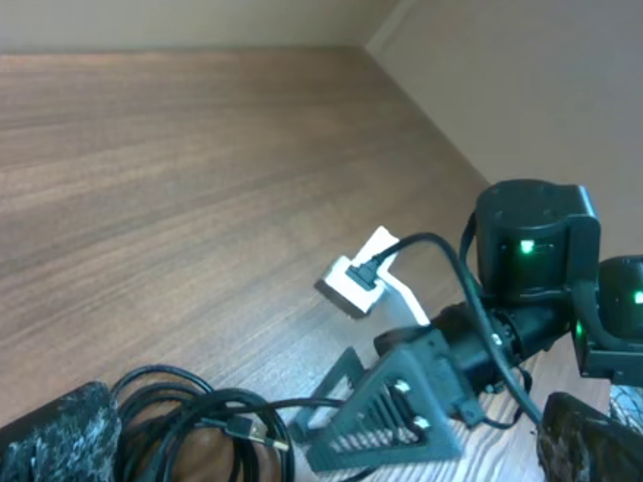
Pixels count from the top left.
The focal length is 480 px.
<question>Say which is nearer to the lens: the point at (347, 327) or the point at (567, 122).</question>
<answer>The point at (347, 327).</answer>
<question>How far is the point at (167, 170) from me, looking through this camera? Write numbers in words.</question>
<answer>Five hundred one millimetres.</answer>
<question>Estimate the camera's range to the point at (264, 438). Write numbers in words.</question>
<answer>Three hundred fifty-seven millimetres.</answer>
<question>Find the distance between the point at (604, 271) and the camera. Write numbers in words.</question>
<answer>Three hundred seven millimetres.</answer>
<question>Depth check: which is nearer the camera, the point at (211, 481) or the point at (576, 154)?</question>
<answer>The point at (211, 481).</answer>
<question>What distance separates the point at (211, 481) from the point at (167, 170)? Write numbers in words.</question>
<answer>Three hundred four millimetres.</answer>
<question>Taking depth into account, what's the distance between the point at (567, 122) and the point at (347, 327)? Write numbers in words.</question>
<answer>Six hundred thirty-three millimetres.</answer>
